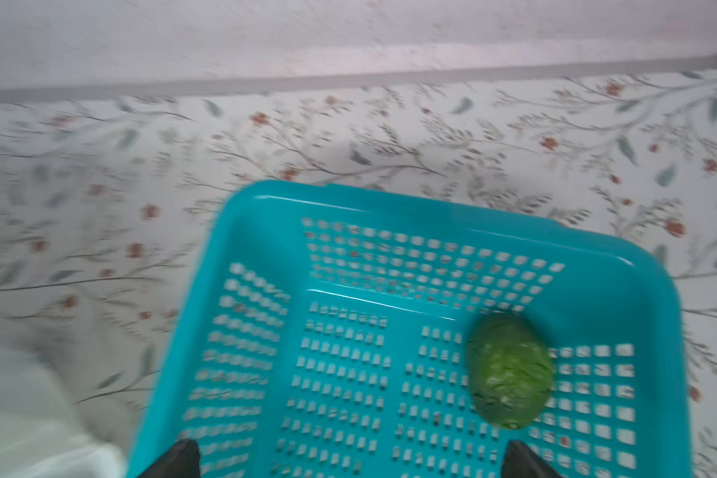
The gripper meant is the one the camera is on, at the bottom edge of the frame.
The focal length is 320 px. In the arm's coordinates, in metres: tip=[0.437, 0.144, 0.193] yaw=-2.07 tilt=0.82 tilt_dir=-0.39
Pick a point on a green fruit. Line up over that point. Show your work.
Green fruit: at (510, 369)
Where the gripper would land: (372, 421)
Gap right in the image: about 0.094 m
Gap up in the image: about 0.032 m
Image right, in the arm's axes = (cos(yaw), sin(yaw)) = (cos(-2.07), sin(-2.07)) = (-0.479, -0.878)
Image up, in the arm's axes = (-sin(yaw), cos(yaw)) = (0.878, -0.479)
Move = gap right * image right + gap up * image up = 0.094 * (-0.479, -0.878) + 0.032 * (0.878, -0.479) = (-0.017, -0.098) m
New position = tip + move = (0.437, 0.144) + (-0.017, -0.098) = (0.420, 0.046) m
Length of the move = sqrt((-0.017)^2 + (-0.098)^2) = 0.099 m
Already lined up (within 0.02 m)? 0.099 >= 0.02, so no
